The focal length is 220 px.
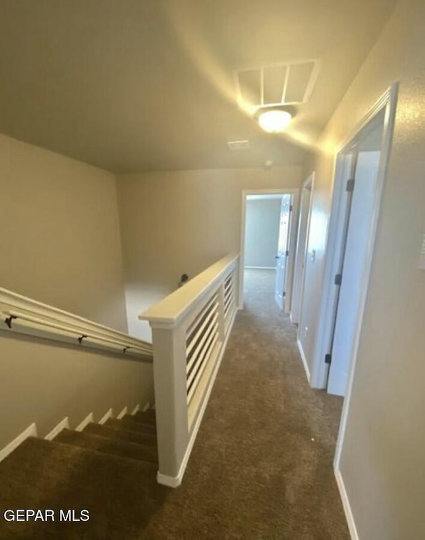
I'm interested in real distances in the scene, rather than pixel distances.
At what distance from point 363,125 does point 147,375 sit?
3.43 meters

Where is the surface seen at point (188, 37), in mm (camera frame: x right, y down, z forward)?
(-123, -1216, 1171)

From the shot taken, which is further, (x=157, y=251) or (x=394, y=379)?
(x=157, y=251)

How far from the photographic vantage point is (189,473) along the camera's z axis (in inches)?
52.7

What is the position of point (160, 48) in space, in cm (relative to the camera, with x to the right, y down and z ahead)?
(-29, -123, 124)

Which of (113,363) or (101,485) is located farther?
(113,363)

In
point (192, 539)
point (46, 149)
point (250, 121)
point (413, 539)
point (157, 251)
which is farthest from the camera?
point (157, 251)

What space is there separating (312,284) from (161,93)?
216 centimetres

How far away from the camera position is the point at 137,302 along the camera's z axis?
452cm

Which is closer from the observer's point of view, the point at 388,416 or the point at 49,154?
the point at 388,416

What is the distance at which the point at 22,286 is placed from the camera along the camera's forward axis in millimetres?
2498

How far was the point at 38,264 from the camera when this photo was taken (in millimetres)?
2689

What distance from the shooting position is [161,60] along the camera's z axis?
134cm

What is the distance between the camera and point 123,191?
4.09 m

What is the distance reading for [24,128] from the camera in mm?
2158

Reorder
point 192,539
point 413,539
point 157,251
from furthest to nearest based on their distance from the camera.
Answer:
point 157,251 > point 192,539 > point 413,539

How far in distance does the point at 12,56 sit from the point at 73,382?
7.16 ft

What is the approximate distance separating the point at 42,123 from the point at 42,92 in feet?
1.87

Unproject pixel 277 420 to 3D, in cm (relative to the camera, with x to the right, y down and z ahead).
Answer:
(51, 118, 176)

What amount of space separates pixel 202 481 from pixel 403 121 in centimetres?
203

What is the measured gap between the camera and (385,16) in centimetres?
101

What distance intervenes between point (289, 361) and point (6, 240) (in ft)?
10.8

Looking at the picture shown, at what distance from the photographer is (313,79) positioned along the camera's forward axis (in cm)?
150
